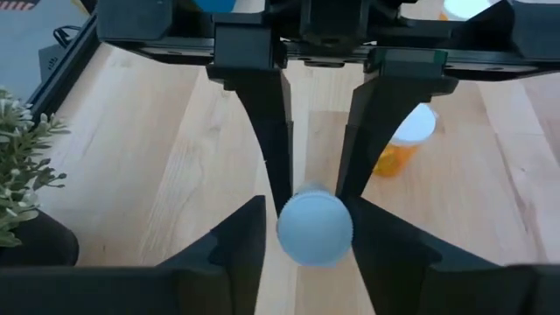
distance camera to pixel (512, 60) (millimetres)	96
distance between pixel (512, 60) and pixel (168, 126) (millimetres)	298
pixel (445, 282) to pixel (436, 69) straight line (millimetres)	79
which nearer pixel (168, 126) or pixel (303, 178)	pixel (303, 178)
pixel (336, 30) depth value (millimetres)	96
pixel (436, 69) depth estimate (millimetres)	102
